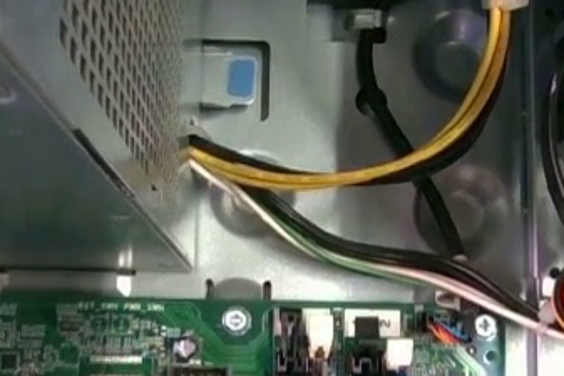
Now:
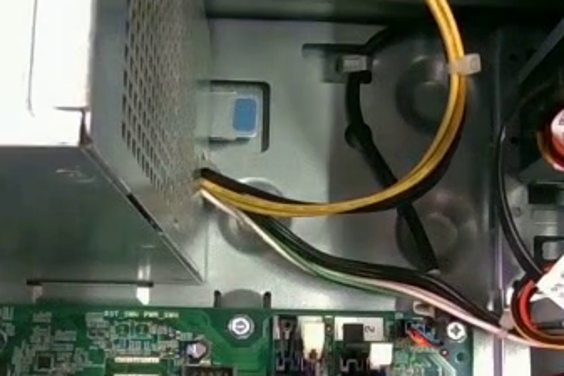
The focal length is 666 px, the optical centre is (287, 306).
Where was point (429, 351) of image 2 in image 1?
[454, 349]
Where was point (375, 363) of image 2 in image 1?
[393, 363]
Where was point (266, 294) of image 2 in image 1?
[266, 284]
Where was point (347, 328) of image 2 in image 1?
[359, 322]
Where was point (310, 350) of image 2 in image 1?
[316, 347]
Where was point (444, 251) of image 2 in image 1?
[470, 234]
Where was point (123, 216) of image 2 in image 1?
[75, 169]
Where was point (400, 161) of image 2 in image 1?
[419, 130]
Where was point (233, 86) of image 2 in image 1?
[228, 46]
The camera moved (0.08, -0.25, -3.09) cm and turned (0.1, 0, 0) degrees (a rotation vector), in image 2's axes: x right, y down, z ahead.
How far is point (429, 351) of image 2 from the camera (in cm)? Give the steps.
In image 1: (454, 349)
Lens distortion: small
With the camera's turn undone = (454, 349) rotated by (-0.1, 0, 0) degrees = (454, 350)
Parallax in x = 454 - 429 = 25 px
Pixels from centre = 454 - 287 = 167 px
Depth = (focal length × move right - pixels from centre × move ahead) / parallax = (666 × 0.08 - 167 × (-3.09)) / 25 = (53.28 - (-516.03)) / 25 = 569.31 / 25 = 22.8 cm
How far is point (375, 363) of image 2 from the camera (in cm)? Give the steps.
In image 1: (393, 363)
Lens distortion: small
With the camera's turn undone = (393, 363) rotated by (-0.1, 0, 0) degrees = (393, 364)
Parallax in x = 393 - 375 = 18 px
Pixels from centre = 393 - 287 = 106 px
Depth = (focal length × move right - pixels from centre × move ahead) / parallax = (666 × 0.08 - 106 × (-3.09)) / 18 = (53.28 - (-327.54)) / 18 = 380.82 / 18 = 21.2 cm
